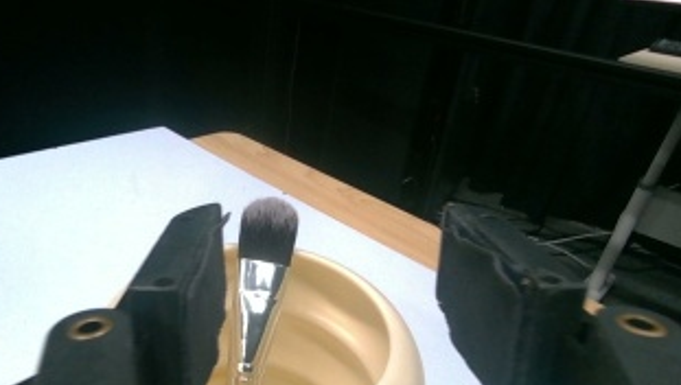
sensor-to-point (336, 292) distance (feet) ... 0.6
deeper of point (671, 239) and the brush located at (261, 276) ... point (671, 239)
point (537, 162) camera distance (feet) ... 6.5
